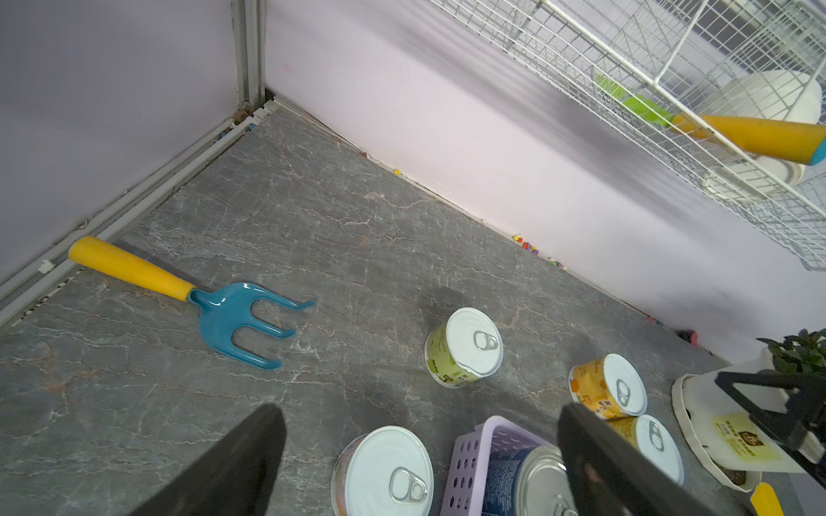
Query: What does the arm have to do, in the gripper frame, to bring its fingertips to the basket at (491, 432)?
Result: The hand-frame displacement from the fingertips to the basket at (491, 432) is 2.7in right, 6.6in down and 4.2in forward.
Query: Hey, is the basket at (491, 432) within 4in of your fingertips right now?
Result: no
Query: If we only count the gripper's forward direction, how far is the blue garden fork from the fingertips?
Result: Ignoring sideways offset, the blue garden fork is ahead of the fingertips along the gripper's axis by 7.2in.
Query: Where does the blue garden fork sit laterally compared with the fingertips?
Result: I need to move sideways to line up with the blue garden fork, and the move is 7.8in left.
